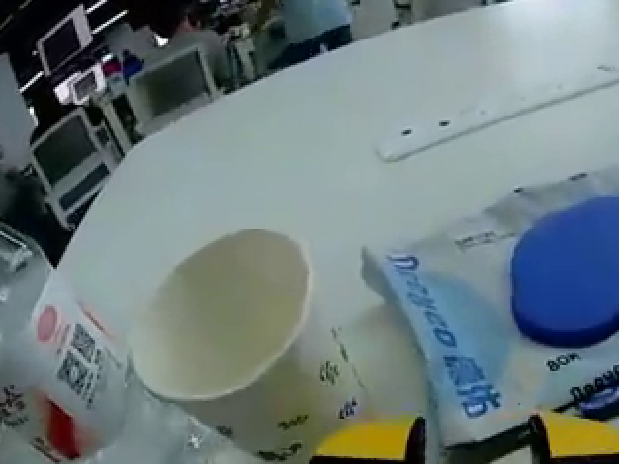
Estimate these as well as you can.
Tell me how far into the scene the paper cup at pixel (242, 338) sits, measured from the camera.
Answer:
0.17 m
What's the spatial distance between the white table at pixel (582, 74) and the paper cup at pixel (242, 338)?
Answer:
0.40 m
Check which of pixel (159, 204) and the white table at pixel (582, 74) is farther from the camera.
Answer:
pixel (159, 204)
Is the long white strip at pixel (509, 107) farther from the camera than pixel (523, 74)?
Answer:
no
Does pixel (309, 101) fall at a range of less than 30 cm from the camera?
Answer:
no
